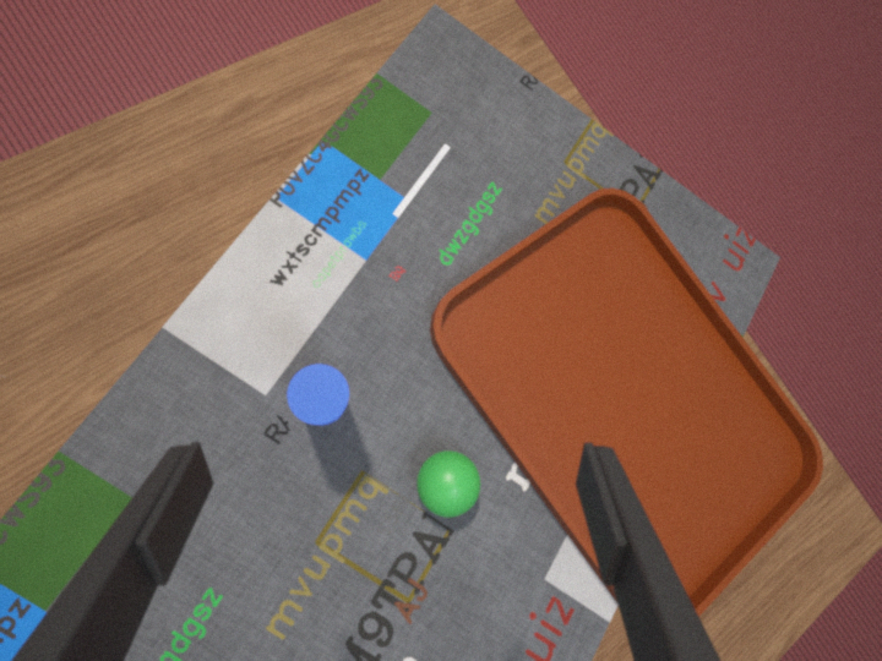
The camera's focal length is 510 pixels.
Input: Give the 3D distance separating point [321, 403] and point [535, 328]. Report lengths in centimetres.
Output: 17.8 centimeters
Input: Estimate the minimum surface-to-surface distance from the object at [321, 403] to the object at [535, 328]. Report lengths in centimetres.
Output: 6.8 centimeters
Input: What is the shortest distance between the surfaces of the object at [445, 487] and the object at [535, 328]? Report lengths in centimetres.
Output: 2.8 centimeters
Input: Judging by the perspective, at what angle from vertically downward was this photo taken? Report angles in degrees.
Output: 16°
